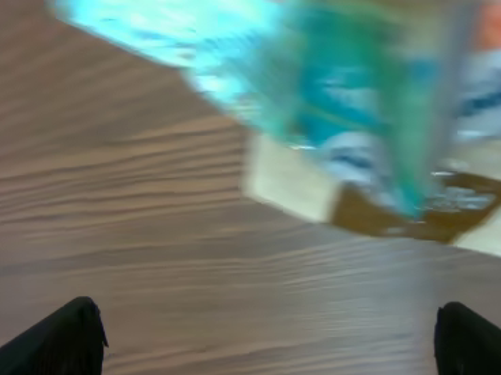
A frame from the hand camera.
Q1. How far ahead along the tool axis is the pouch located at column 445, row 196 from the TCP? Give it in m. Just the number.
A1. 0.096

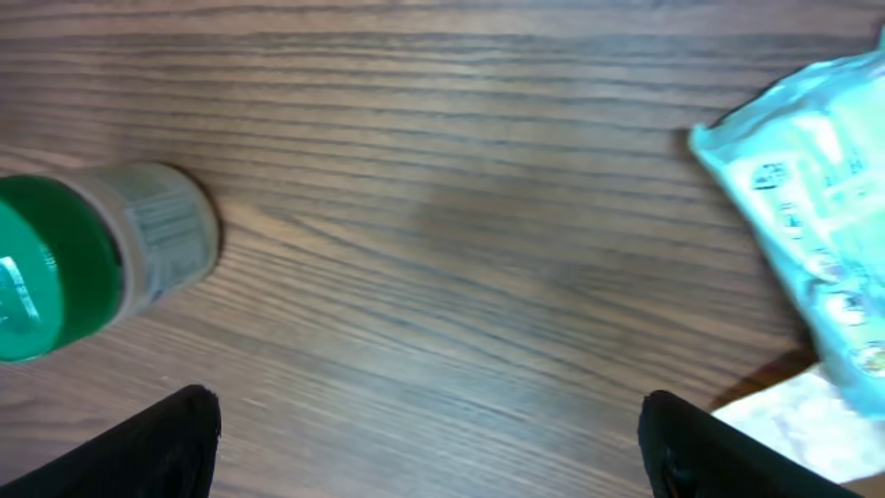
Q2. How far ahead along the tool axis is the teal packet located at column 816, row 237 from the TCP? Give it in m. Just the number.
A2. 0.069

